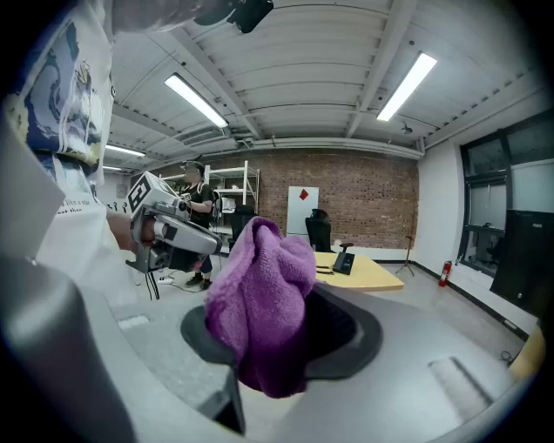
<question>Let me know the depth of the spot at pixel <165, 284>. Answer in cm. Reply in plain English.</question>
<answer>Measured from the camera, the spot at pixel <165, 284> is 140.1 centimeters away.</answer>
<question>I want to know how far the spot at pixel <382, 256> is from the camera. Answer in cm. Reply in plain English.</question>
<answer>Measured from the camera, the spot at pixel <382, 256> is 232.8 centimeters away.</answer>
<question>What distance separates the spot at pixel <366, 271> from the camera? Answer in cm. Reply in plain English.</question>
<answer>The z-distance from the camera to the spot at pixel <366, 271> is 77.3 centimeters.</answer>
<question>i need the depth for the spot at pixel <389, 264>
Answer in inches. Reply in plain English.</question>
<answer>The spot at pixel <389, 264> lies at roughly 88.0 inches from the camera.</answer>
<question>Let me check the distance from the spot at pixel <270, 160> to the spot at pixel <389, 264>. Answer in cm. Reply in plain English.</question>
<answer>The Euclidean distance from the spot at pixel <270, 160> to the spot at pixel <389, 264> measures 351.1 centimeters.</answer>
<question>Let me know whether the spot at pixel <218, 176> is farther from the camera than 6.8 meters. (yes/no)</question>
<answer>no</answer>
